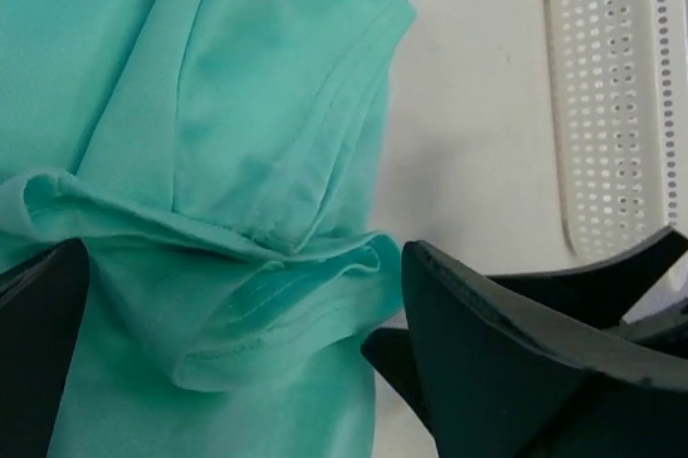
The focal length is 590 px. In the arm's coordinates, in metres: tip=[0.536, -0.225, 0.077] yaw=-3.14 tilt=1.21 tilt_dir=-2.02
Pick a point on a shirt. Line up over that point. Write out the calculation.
Shirt: at (239, 87)
Where the gripper would land: (184, 251)
Error right in the picture ≈ 0.032 m
Error up in the picture ≈ 0.056 m
Picture right, in the arm's axes = (cos(yaw), sin(yaw)) = (cos(-3.14), sin(-3.14)) = (-1.000, -0.002)
Picture up, in the arm's axes = (-sin(yaw), cos(yaw)) = (0.002, -1.000)
Move = error right * picture right + error up * picture up = 0.032 * (-1.000, -0.002) + 0.056 * (0.002, -1.000) = (-0.032, -0.056) m
Target = tip + move = (0.536, -0.225) + (-0.032, -0.056) = (0.504, -0.281) m
Length of the move = sqrt((-0.032)^2 + (-0.056)^2) = 0.064 m
Already lined up (within 0.02 m)? 0.064 >= 0.02, so no
